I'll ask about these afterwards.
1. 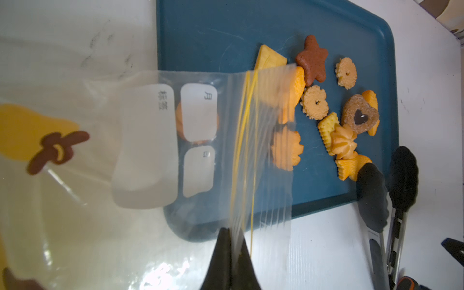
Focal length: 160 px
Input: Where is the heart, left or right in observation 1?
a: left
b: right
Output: b
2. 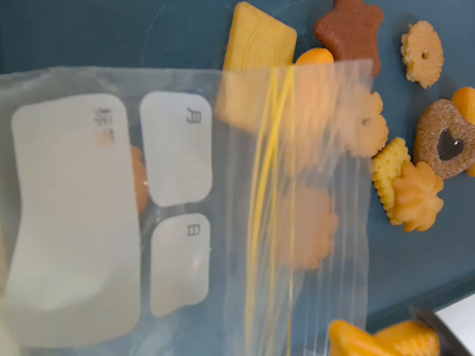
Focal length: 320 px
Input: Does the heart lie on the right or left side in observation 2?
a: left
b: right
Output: b
